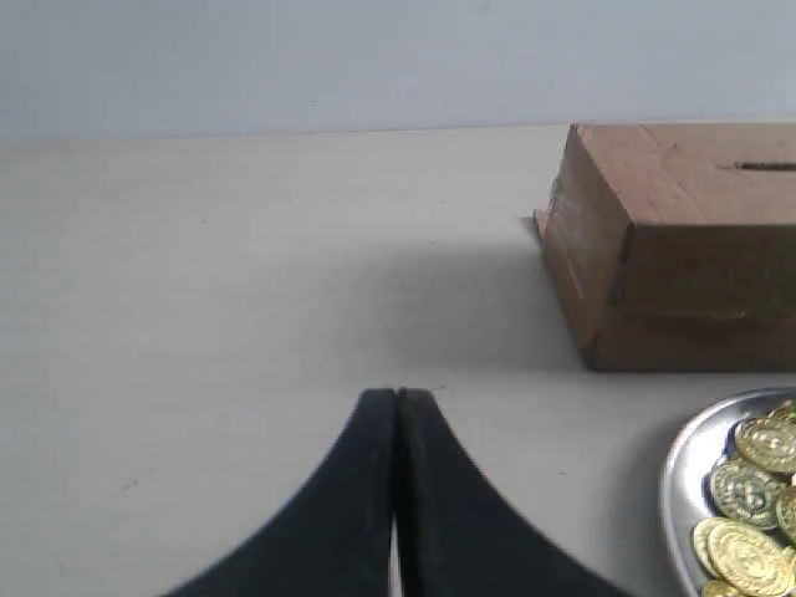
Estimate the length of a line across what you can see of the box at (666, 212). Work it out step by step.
Real size ≈ 16.4 cm
Edges: (666, 123), (666, 371)
Size in the image = 371 - 123 = 248 px
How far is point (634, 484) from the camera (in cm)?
31.0
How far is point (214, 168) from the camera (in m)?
0.608
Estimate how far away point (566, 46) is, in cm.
64.6
